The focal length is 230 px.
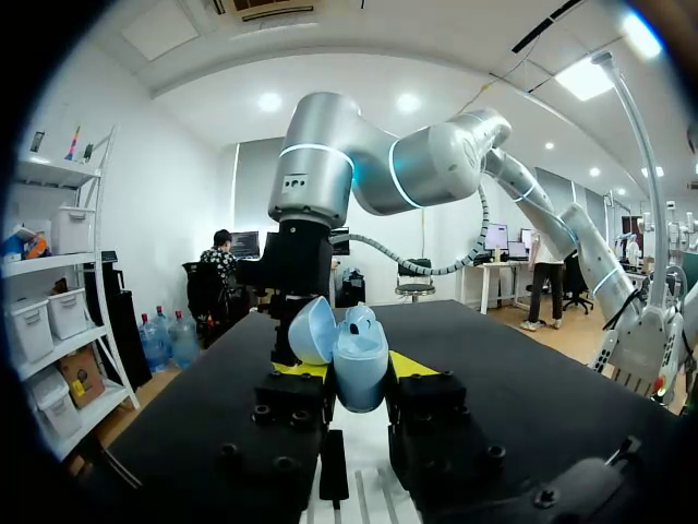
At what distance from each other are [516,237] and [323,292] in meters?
3.777

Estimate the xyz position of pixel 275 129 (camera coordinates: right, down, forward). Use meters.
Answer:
(-1.097, -1.776, 2.454)

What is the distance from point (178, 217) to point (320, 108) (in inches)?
101.37

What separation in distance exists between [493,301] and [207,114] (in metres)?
4.426

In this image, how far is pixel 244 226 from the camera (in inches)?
107.95

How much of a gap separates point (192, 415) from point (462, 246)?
314.4 centimetres

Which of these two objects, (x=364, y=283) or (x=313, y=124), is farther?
(x=364, y=283)

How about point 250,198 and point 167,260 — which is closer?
point 167,260

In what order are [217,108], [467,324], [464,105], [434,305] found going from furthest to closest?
1. [464,105]
2. [217,108]
3. [434,305]
4. [467,324]

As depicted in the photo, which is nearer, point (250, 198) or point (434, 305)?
point (434, 305)

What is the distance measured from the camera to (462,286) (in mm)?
2750

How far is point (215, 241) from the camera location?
2.012 meters

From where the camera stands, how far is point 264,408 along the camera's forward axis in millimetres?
65

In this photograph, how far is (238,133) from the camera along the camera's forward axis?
2.356 m

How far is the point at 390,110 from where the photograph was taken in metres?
2.215

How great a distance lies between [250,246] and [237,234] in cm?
24.7

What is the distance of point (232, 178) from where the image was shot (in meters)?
2.680

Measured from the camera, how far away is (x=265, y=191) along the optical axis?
2.748 meters

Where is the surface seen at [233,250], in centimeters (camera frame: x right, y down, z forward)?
(-156.9, -19.8, 255.6)

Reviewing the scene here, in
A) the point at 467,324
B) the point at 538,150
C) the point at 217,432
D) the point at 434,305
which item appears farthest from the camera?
the point at 538,150

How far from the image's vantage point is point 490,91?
1512mm

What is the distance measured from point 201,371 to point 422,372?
0.383 m

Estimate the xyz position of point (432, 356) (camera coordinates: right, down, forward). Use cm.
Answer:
(12.8, 15.9, 37.0)
